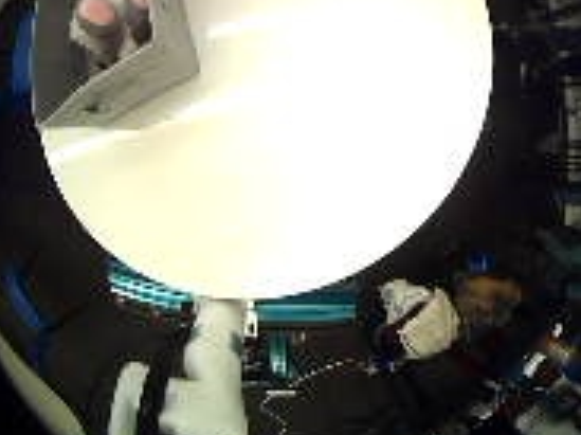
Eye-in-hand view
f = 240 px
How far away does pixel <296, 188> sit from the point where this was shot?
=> Roughly 41.2 cm.
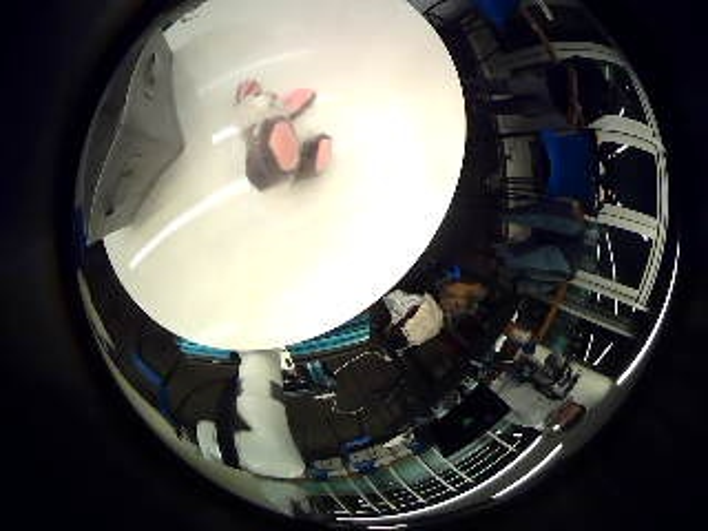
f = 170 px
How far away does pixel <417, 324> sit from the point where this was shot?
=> Roughly 102.5 cm.
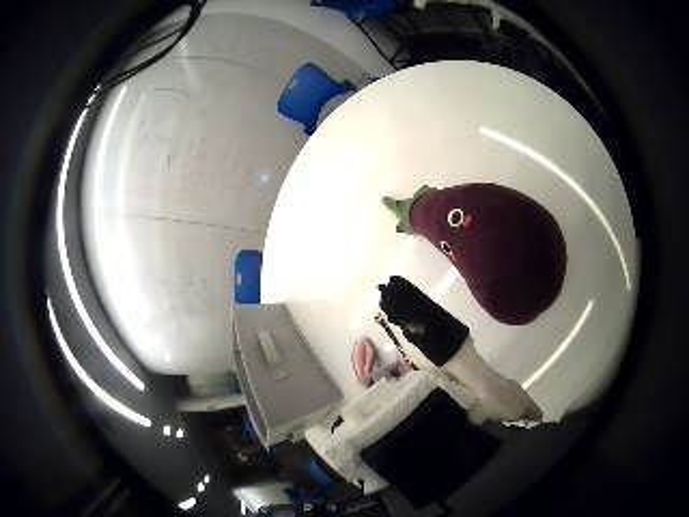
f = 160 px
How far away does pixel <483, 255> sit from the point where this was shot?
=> Roughly 7.7 cm.
